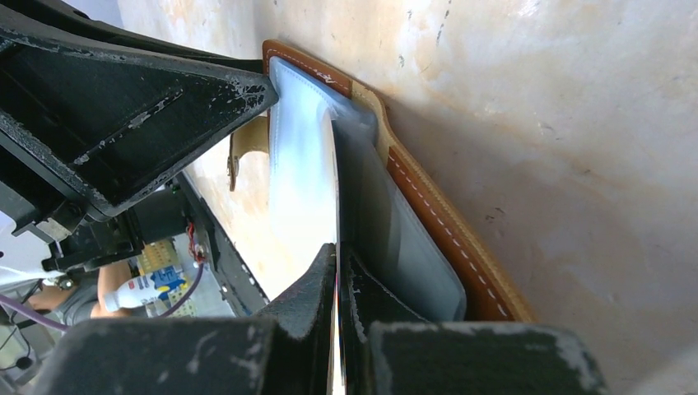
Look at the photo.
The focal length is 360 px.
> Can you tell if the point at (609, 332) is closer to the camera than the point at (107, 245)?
yep
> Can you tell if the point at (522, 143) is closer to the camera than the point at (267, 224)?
yep
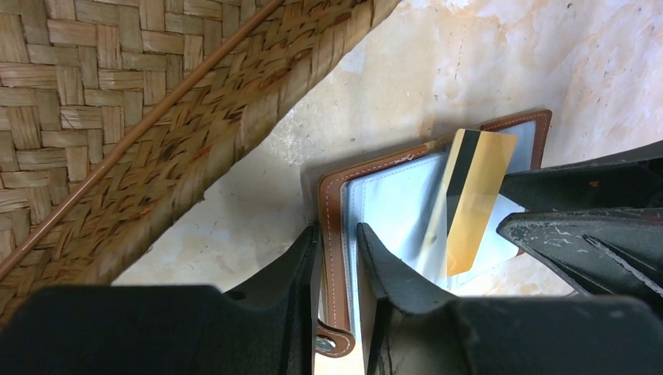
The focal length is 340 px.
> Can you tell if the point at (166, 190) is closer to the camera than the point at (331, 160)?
yep
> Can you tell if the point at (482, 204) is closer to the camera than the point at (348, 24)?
nope
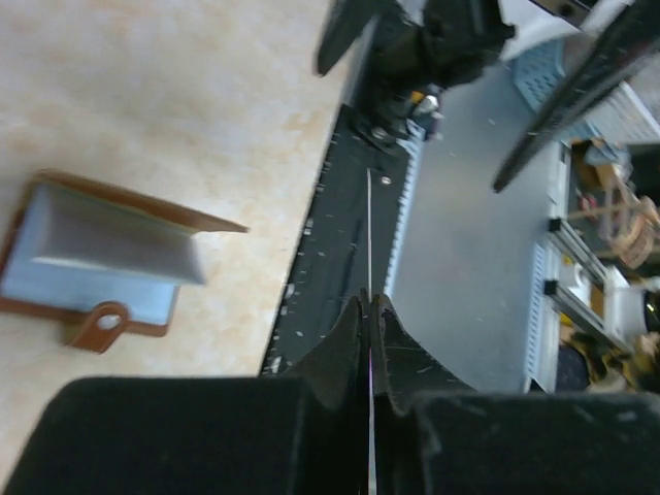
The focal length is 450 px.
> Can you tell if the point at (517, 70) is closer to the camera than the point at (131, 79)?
nope
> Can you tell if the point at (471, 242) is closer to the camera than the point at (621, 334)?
yep
